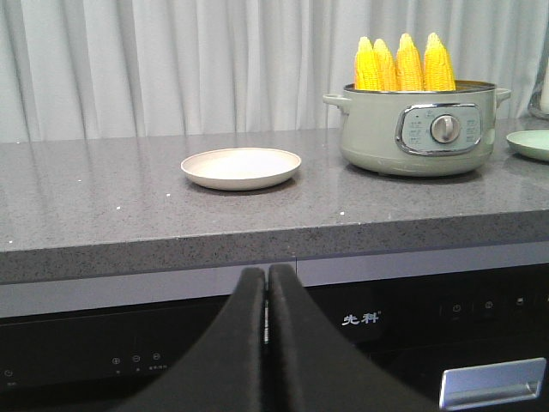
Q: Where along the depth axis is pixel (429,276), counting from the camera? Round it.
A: 56 cm.
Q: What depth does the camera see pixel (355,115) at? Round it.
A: 68 cm.
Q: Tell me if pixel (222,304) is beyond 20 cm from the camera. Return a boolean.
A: True
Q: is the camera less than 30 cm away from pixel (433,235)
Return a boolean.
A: False
